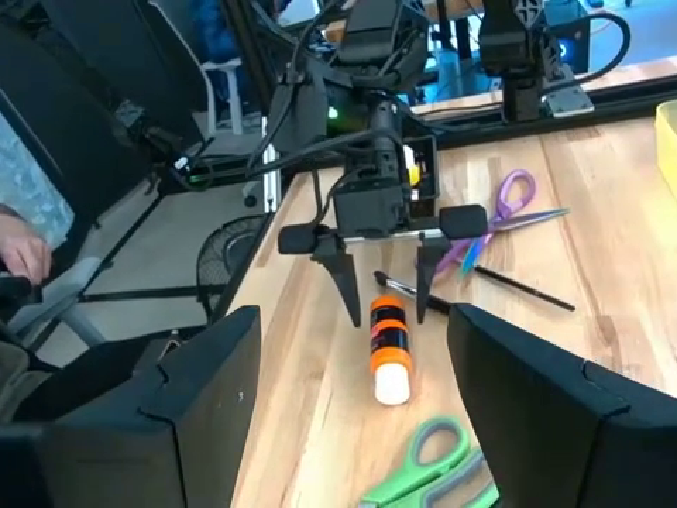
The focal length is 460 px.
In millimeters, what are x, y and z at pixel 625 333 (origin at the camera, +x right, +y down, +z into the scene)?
(228, 63, 372)

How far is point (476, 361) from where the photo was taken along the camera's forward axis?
0.103m

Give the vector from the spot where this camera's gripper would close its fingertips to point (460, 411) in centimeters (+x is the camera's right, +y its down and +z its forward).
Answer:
(8.7, 10.3, 24.8)

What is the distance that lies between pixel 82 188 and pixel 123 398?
3053mm

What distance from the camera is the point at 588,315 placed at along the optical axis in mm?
395

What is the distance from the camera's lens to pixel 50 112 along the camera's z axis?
2494mm

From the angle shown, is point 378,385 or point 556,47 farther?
point 556,47

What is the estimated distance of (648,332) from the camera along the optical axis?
368 millimetres

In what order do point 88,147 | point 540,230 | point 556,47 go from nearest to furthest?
point 540,230 < point 556,47 < point 88,147

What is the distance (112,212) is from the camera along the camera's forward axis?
2902mm

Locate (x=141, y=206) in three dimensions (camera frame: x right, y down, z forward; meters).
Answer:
(-1.248, -0.300, 2.863)

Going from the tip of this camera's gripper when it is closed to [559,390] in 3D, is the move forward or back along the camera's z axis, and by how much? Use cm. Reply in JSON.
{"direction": "back", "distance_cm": 3.7}

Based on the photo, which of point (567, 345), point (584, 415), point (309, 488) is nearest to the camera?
point (584, 415)

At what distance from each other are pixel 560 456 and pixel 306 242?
35.0cm

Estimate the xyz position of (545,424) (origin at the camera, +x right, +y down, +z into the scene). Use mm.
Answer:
(34, 28, 77)

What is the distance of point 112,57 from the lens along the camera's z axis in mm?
2832

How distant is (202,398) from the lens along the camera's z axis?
0.218 ft

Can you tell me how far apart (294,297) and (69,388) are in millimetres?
448

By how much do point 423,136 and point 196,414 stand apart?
0.598 m

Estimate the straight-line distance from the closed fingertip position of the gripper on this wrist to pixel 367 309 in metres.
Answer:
0.365

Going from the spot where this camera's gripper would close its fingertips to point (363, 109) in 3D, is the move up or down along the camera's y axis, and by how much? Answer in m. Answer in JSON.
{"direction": "up", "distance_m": 0.140}

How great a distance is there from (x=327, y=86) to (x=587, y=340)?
29.1 centimetres

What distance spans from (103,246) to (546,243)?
261.7 centimetres

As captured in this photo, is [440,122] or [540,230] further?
[440,122]

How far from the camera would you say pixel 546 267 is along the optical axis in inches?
17.71

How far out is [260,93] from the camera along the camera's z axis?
0.684 metres

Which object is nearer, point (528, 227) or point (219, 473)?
point (219, 473)
